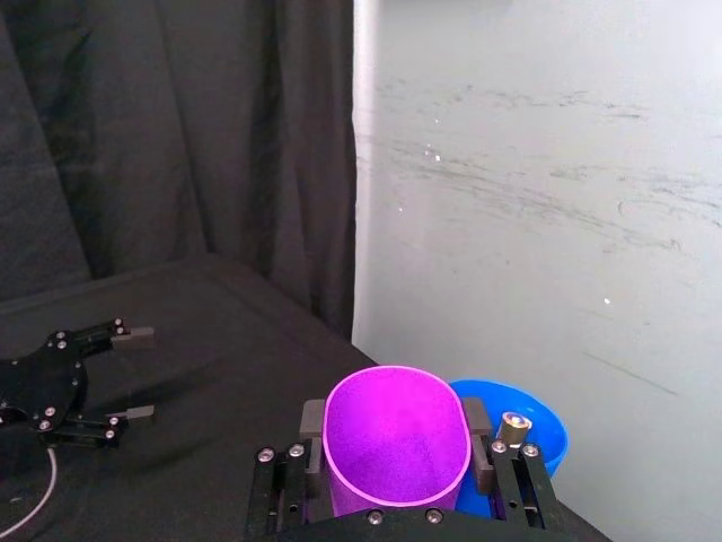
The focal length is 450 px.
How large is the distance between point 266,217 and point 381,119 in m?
0.290

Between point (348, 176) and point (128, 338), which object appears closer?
point (128, 338)

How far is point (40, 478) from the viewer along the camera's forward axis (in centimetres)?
38.7

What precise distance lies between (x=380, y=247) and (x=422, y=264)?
0.403 feet

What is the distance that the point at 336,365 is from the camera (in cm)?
53.9

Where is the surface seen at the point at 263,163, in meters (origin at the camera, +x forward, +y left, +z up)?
(0.825, 0.180, 0.201)

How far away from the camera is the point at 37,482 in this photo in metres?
0.384

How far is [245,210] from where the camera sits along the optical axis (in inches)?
33.26

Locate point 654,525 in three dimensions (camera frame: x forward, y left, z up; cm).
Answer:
(62.7, -42.0, -36.2)

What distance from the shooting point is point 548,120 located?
0.588 metres

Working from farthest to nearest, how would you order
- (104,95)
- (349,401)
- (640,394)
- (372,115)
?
(372,115)
(104,95)
(640,394)
(349,401)

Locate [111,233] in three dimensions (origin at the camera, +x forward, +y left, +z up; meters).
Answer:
(0.735, 0.414, 0.064)

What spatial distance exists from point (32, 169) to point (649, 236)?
2.728 ft

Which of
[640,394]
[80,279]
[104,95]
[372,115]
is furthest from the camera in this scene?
[372,115]

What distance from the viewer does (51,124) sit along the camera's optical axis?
62.5 cm

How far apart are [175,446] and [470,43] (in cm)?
64.7

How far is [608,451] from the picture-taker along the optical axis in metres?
0.653

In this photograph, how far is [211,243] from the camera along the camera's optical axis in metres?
0.840

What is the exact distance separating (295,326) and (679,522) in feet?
1.925

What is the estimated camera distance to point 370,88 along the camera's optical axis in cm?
83.2

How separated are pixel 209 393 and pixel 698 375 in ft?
1.895

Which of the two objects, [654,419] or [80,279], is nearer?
[654,419]

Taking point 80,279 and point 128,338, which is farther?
point 80,279
